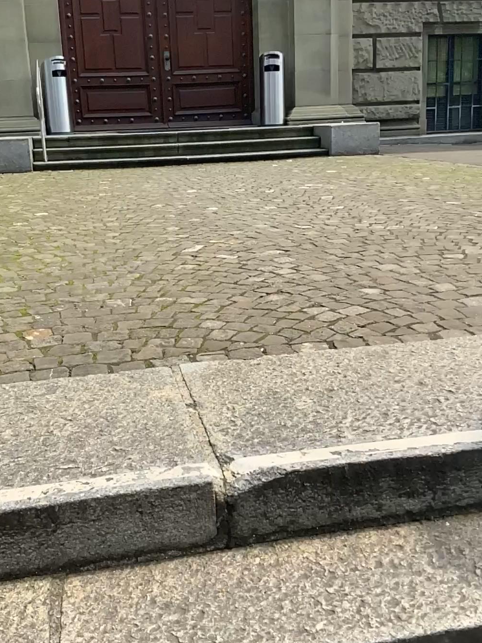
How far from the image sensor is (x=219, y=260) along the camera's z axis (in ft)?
11.9

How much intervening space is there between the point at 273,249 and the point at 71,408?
2.09 meters

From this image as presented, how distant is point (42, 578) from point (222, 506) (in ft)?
1.19

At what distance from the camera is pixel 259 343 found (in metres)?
2.36

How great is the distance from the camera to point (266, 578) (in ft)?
4.68

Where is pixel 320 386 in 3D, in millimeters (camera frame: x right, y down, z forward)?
(205, 167, 1988)

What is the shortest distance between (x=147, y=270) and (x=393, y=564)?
2.21 metres

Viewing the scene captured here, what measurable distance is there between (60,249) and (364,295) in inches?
72.4

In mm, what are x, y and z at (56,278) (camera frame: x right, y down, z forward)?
(-810, -191, 3363)

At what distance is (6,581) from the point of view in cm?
144

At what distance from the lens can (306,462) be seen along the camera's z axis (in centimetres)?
153

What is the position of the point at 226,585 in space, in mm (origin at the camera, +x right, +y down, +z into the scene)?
(-26, 479, 1408)

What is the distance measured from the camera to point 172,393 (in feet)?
6.41

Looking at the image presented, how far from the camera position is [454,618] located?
4.27ft

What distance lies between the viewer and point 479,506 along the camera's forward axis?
1.59m

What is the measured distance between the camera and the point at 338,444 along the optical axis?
5.35ft

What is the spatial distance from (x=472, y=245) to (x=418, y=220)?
777 millimetres

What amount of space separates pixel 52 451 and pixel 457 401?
96 cm
